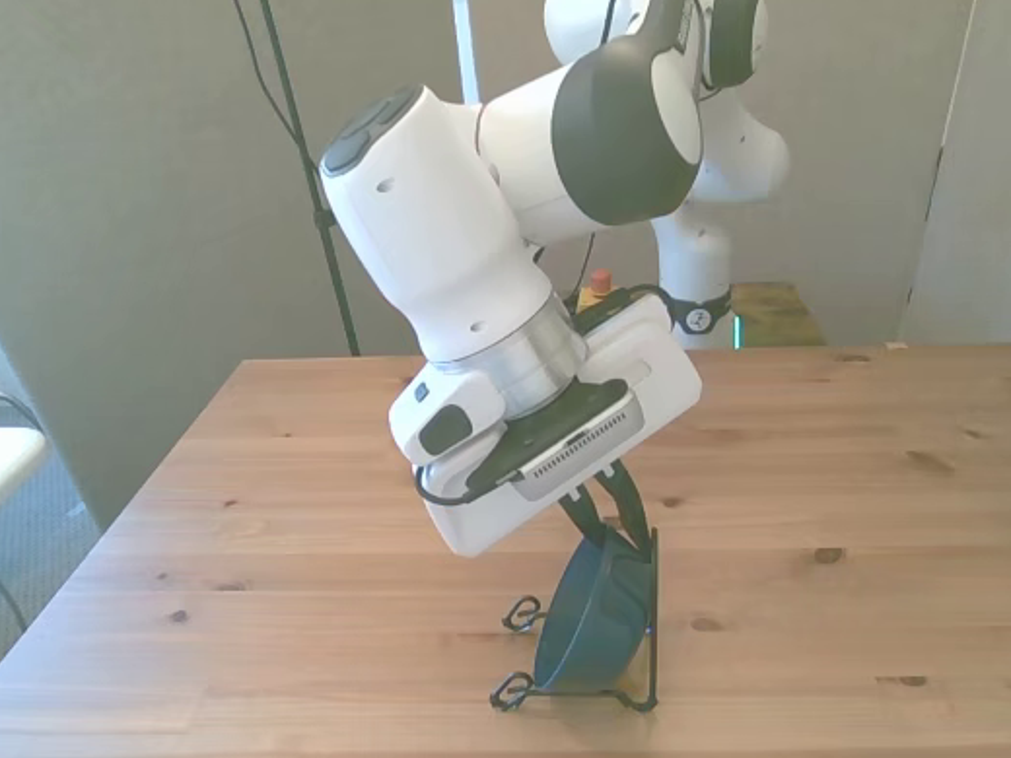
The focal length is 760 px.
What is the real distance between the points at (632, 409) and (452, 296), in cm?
14.8
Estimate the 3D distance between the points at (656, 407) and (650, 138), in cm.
17.5
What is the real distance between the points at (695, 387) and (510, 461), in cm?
13.3
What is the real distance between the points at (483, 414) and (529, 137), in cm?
15.9
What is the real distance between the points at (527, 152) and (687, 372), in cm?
17.3
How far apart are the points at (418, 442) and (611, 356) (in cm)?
13.0
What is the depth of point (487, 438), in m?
0.461
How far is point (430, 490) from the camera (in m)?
0.465
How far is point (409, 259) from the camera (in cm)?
40.0
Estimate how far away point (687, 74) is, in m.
0.469
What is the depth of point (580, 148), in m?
0.409
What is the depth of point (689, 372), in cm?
50.5
